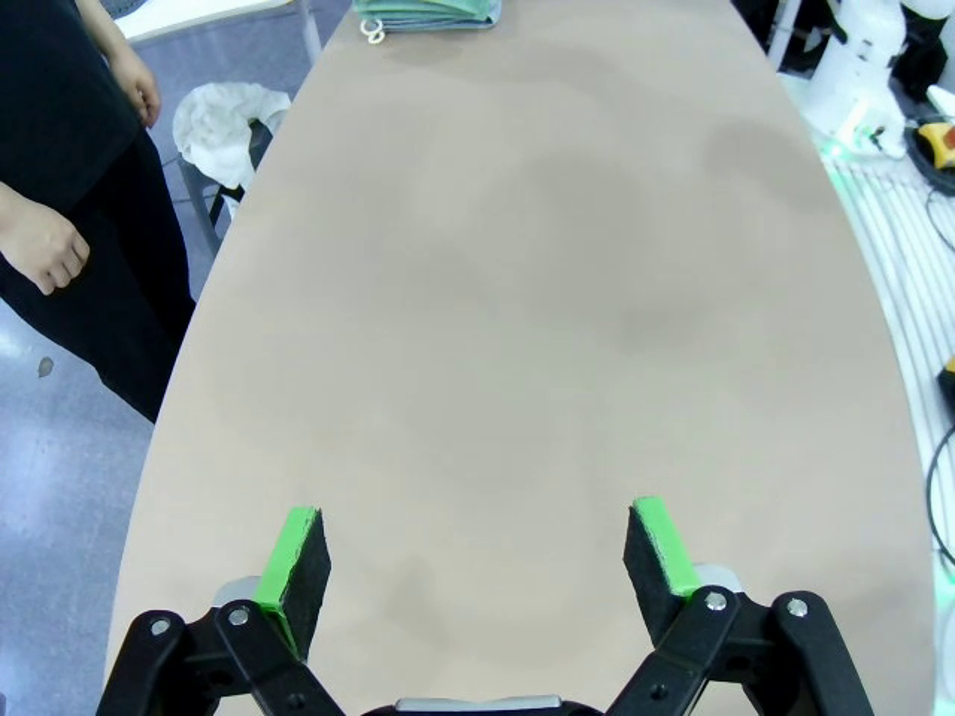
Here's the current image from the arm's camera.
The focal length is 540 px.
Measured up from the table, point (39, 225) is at 0.032 metres.
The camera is 0.335 metres above the table.
